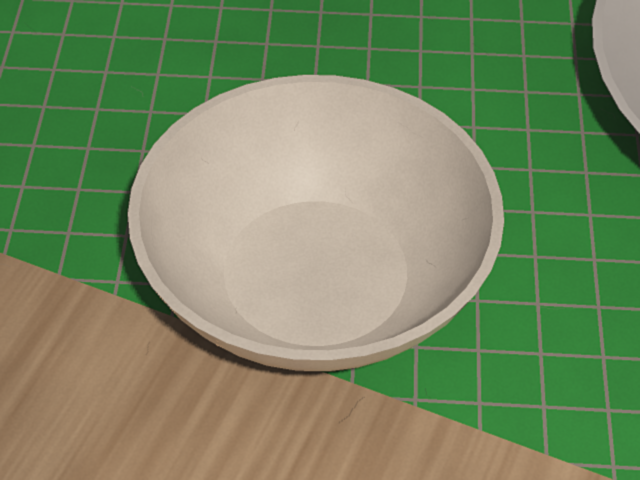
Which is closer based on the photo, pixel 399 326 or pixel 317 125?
pixel 399 326

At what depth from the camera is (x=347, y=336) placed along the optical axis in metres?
0.374

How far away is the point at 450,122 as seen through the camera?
387 mm

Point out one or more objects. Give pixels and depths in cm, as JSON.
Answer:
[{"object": "bowl", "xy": [316, 221], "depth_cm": 40.1}]

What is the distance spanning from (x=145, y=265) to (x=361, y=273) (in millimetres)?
69

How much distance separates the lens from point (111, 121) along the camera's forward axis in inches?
17.06

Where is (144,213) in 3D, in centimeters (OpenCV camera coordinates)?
(-4.9, -0.7, 36.8)

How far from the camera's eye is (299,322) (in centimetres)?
37.7

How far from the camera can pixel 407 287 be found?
1.263 ft

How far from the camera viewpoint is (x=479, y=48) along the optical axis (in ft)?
1.500

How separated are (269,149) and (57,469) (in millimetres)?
116

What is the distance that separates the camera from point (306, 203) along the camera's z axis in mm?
406

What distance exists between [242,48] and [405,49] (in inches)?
2.20

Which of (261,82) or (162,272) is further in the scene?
(261,82)

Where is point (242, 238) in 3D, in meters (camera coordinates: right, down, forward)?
(-0.023, 0.000, 0.397)

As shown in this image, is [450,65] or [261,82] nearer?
[261,82]

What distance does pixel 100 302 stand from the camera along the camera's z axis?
38.6cm

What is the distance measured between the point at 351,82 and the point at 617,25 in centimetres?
9.8
